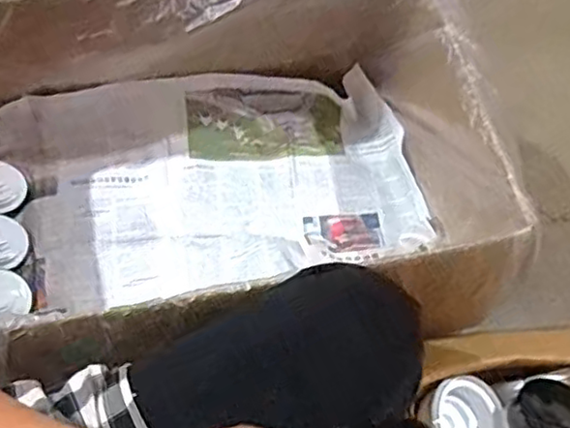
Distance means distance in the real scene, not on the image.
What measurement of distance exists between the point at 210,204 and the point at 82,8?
0.315 m

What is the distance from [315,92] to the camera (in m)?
1.026

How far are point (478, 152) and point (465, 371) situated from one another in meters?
0.272

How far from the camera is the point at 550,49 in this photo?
1.290 m

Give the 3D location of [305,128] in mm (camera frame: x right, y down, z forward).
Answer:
(30, -132, 1029)

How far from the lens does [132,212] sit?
36.89 inches

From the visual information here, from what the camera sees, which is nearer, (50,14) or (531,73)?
(50,14)

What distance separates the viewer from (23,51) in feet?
2.649

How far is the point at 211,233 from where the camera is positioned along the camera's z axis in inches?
36.79

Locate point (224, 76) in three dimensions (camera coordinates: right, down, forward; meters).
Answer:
(-0.093, -0.204, 0.991)

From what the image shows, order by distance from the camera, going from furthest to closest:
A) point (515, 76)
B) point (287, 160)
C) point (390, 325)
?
point (515, 76)
point (287, 160)
point (390, 325)

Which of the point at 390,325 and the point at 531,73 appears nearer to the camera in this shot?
the point at 390,325

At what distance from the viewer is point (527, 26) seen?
130.2cm

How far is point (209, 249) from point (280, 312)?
41.0cm

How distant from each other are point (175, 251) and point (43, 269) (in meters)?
0.181

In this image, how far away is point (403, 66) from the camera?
2.929 ft

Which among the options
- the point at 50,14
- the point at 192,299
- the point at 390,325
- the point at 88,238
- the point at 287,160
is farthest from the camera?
the point at 287,160

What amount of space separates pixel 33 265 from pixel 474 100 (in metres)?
0.608

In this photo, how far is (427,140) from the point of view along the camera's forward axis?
2.965ft

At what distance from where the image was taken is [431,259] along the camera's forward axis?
0.651 m

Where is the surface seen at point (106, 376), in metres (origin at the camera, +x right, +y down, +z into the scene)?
(-0.131, 0.119, 0.470)

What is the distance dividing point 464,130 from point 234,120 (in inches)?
14.23

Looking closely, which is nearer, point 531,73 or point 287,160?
point 287,160
